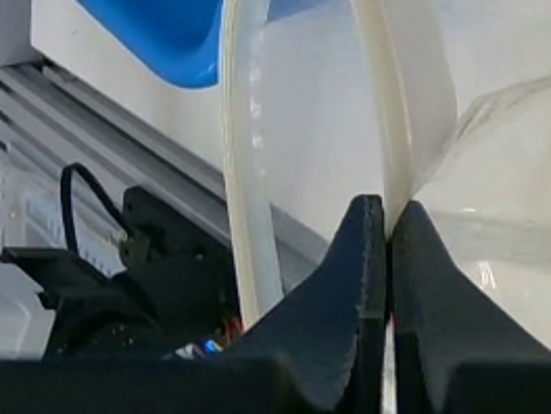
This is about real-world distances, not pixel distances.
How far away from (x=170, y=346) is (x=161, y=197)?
119mm

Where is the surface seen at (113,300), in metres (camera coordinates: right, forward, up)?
(-0.093, 0.510, -0.053)

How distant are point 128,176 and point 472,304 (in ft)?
1.849

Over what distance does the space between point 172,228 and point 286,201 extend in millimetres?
113

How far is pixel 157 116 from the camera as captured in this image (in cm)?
60.4

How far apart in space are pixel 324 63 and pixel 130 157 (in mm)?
219

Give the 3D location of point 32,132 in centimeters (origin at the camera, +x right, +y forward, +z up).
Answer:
(-20.7, 74.1, 6.6)

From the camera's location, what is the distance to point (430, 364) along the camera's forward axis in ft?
0.245

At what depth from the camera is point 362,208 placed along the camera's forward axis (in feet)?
0.444

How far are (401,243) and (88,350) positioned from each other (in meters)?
0.414

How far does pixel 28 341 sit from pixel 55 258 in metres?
0.059

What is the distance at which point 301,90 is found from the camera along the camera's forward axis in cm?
48.8

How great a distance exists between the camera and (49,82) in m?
0.722

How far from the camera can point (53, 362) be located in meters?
0.037

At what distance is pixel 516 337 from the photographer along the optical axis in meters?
0.084

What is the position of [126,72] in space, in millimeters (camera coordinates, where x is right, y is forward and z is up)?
(-109, 620, 101)

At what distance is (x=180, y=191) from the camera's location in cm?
60.1

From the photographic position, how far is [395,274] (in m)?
0.106
